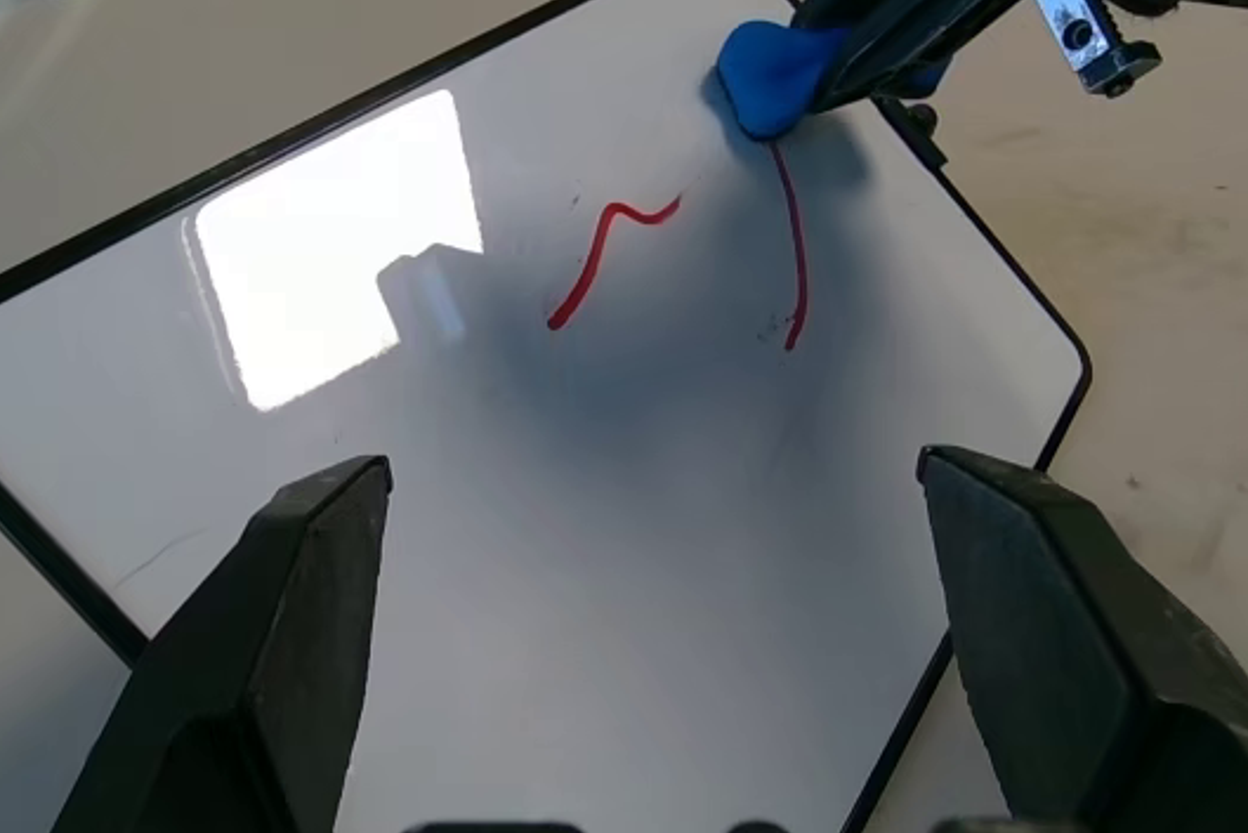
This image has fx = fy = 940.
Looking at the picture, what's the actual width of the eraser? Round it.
0.03 metres

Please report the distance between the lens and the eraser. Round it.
0.29 metres

